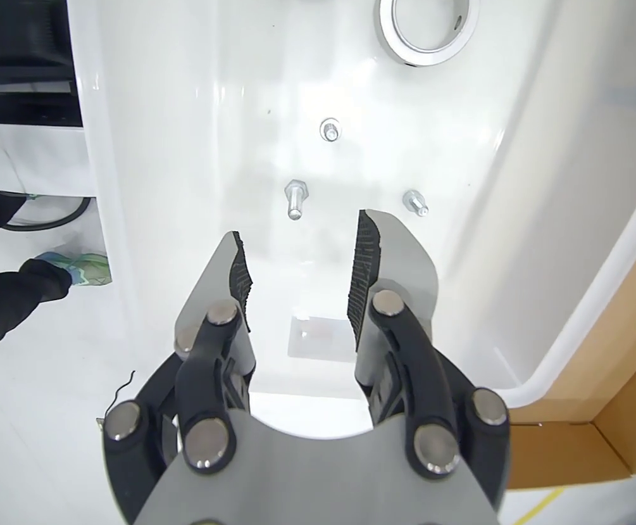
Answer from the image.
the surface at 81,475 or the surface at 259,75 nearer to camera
The surface at 259,75 is nearer the lens.
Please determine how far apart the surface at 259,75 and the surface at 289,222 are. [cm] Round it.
9 cm or so.
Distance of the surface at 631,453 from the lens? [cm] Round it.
It's 29 cm away.
